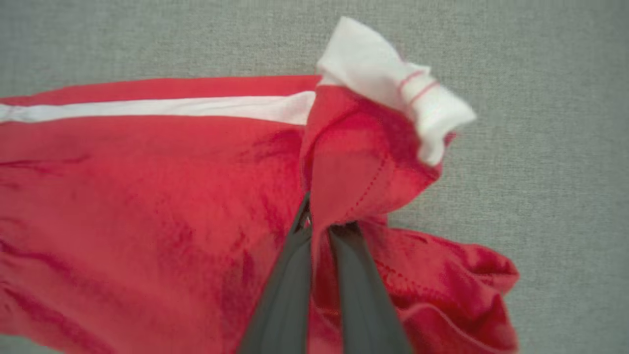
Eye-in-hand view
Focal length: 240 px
(1) Can you tell how far the spot at (498, 62) is from the camera? A rough figure will do.
Solution: 15 cm
(2) Estimate depth: the spot at (471, 255). A rough figure will do.
Solution: 14 cm
(3) What is the distance between the camera and the spot at (227, 115)? A rough figure will do.
Solution: 14 cm
(4) Checking: how far is the spot at (90, 137) from my camera right now? A rough figure will do.
Solution: 14 cm
(5) Distance of the spot at (171, 181) from the lens? A rough figure will do.
Solution: 14 cm
(6) What is the distance between the spot at (68, 38) and the spot at (90, 137), measured point to point? A rough figure will do.
Solution: 7 cm
